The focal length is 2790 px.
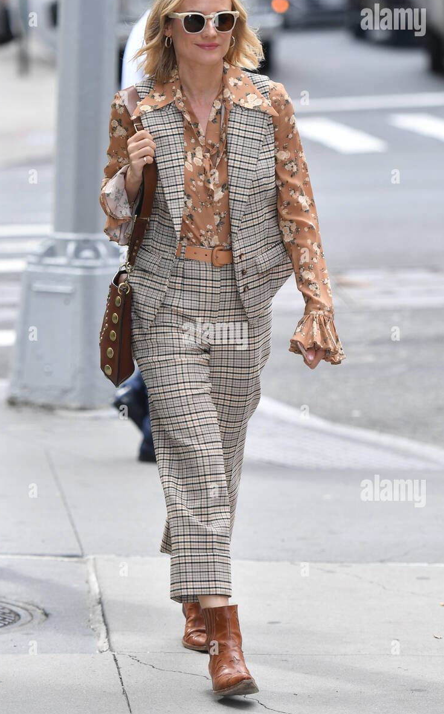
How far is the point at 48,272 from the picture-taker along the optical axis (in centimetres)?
1519

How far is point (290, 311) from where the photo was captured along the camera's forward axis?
69.0 feet

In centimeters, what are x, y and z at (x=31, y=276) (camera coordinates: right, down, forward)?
(-104, -44, 1532)

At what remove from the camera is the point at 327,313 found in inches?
323

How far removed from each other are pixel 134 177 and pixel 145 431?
503cm

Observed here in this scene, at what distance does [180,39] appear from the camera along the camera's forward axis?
811 cm

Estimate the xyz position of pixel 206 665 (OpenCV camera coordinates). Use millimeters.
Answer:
(-48, 933, 8451)

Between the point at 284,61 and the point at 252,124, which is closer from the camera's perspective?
the point at 252,124

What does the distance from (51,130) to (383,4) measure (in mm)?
12145

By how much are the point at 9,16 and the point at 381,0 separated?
19071mm

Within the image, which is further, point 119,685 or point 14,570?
point 14,570

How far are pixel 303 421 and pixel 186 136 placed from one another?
7277 millimetres

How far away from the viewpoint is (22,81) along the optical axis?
4884 centimetres

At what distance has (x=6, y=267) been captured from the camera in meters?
24.2

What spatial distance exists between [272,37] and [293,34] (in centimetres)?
1466

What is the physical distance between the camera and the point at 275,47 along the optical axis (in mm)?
46200

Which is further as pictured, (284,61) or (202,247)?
(284,61)

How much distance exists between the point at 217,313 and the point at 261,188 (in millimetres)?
391

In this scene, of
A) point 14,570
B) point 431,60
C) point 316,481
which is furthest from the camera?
point 431,60

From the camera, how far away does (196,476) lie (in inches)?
318

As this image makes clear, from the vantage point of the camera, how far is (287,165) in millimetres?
8267

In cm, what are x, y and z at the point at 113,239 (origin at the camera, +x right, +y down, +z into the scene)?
(-33, -36, 849)

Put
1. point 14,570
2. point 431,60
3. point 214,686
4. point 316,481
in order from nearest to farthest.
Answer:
point 214,686 < point 14,570 < point 316,481 < point 431,60
